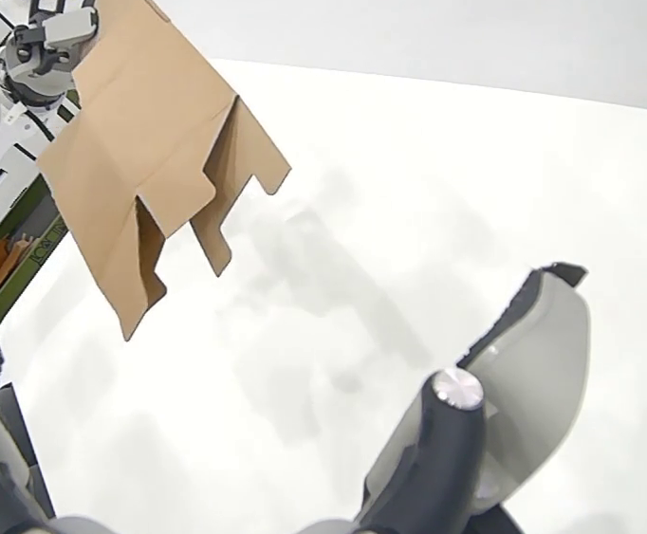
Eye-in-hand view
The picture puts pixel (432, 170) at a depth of 434mm.
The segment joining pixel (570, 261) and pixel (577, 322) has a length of 283mm.
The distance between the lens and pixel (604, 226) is 345mm.
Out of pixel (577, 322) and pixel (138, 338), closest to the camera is pixel (577, 322).
